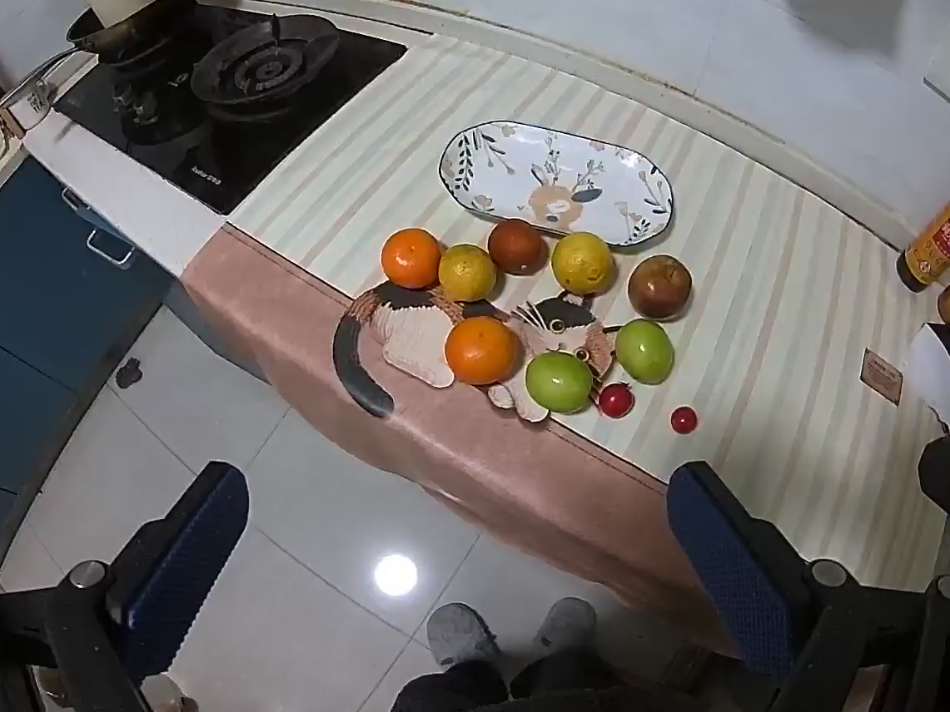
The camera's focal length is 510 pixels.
the depth at the yellow fruit seen at [468, 274]? (in mm) 489
Estimate the distance from the camera to the black gas stove. (in mm) 644
In the actual world, the yellow fruit seen at [468, 274] is how far from the brown apple seen at [658, 285]? (in mm) 186
How wide does the hand have to open to take the yellow fruit seen at [468, 274]? (in mm) 57
distance from camera to the oval patterned plate? (in mm) 591
